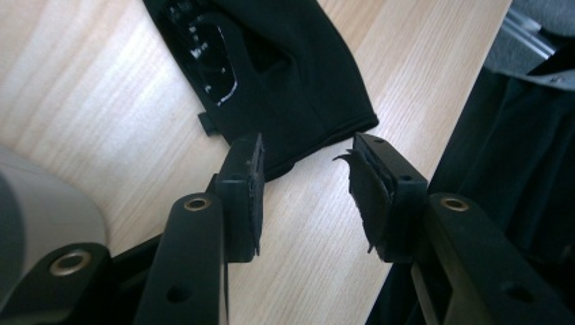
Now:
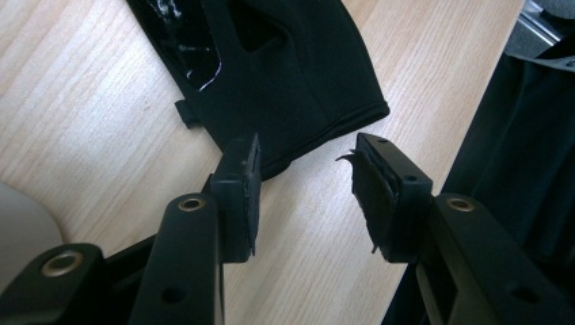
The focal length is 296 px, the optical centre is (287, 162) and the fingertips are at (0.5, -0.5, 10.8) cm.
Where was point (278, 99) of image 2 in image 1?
[283, 111]
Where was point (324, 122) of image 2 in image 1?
[322, 130]
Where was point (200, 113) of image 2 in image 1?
[218, 122]
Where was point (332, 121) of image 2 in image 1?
[329, 129]
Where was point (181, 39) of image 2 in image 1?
[203, 63]
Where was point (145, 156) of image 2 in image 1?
[172, 159]
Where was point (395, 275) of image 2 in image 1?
[382, 272]
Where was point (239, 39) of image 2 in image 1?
[251, 62]
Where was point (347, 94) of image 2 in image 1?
[342, 107]
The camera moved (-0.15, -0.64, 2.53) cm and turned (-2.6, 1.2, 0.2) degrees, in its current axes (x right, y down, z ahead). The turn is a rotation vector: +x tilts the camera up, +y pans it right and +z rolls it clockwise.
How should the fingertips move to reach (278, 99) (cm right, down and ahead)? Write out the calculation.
In image 1: (283, 111)
Lens distortion: small
Without the rotation = (283, 111) rotated by (2.6, -1.2, -0.2) degrees = (277, 97)
Disparity in y = 97 - 99 = -2 px, too small to triangulate
Estimated depth ≈ 13.2 cm
Right of the camera = (x - centre x) × depth / focal length = (278 - 287) × 13.2 / 296 = -0.4 cm
Down from the camera = (y - centre y) × depth / focal length = (99 - 162) × 13.2 / 296 = -2.8 cm
From the fingertips = (right, down, depth) - fingertips = (-0.4, -2.8, 13.2) - (0.5, -0.5, 10.8) = (-0.9, -2.3, 2.4) cm
Between the fingers? no
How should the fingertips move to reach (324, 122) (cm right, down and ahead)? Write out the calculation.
In image 1: (322, 130)
Lens distortion: small
Without the rotation = (322, 130) rotated by (2.6, -1.2, -0.2) degrees = (316, 116)
Disparity in x = 316 - 324 = -8 px, too small to triangulate
Estimated depth ≈ 13.5 cm
Right of the camera = (x - centre x) × depth / focal length = (324 - 287) × 13.5 / 296 = 1.7 cm
Down from the camera = (y - centre y) × depth / focal length = (122 - 162) × 13.5 / 296 = -1.8 cm
From the fingertips = (right, down, depth) - fingertips = (1.7, -1.8, 13.5) - (0.5, -0.5, 10.8) = (1.2, -1.3, 2.7) cm
Between the fingers? no
